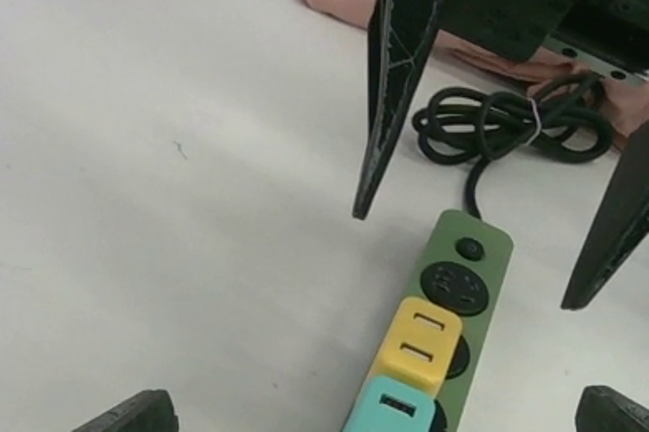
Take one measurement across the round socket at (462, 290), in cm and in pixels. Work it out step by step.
True size ≈ 3.8 cm
Endpoints: (422, 272), (489, 303)
Size in the image = sqrt((489 - 422)^2 + (303 - 272)^2) = 74 px
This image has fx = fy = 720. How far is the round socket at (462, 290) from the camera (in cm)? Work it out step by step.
Distance = focal length * true size / size in the image = 720 * 3.8 / 74 = 37.0 cm
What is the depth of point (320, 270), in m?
0.386
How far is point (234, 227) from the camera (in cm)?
38.8
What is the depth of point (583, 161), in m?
0.545
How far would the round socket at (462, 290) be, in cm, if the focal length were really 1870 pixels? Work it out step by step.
Distance = focal length * true size / size in the image = 1870 * 3.8 / 74 = 96.0 cm
